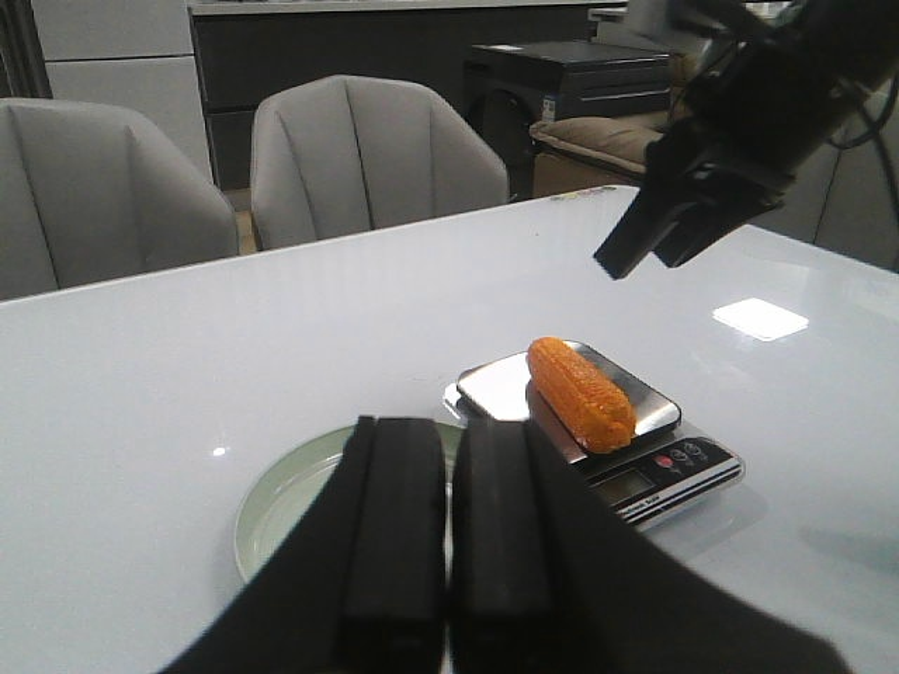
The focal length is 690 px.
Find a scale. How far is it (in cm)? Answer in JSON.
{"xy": [672, 466], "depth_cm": 49.4}
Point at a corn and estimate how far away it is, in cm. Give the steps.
Pixel: (587, 403)
Endpoints: (558, 415), (601, 372)
Size in the image = √((601 − 558)² + (415 − 372)²) = 61 px
True size ≈ 4.6 cm
Depth = focal length × true size / size in the image = 690 × 4.6 / 61 = 52.0 cm
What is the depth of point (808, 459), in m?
0.541
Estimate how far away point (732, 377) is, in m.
0.648
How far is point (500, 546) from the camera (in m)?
0.086
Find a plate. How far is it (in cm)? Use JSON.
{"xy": [288, 487], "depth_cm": 48.3}
